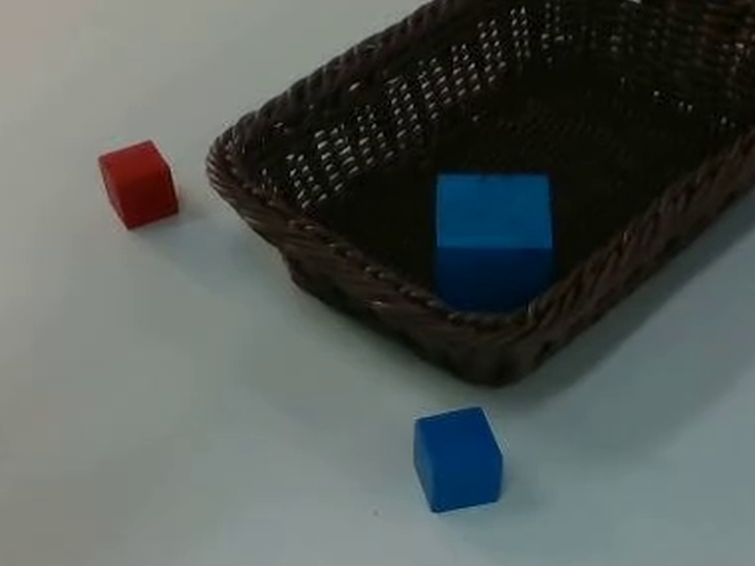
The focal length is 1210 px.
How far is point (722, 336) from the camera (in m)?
0.562
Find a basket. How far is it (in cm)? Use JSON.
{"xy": [626, 74], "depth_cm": 68.1}
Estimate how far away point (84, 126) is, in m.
0.694
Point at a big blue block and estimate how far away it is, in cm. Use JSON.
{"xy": [493, 219], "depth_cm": 51.9}
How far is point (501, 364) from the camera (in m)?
0.505
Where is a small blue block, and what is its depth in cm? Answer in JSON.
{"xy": [457, 461], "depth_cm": 48.2}
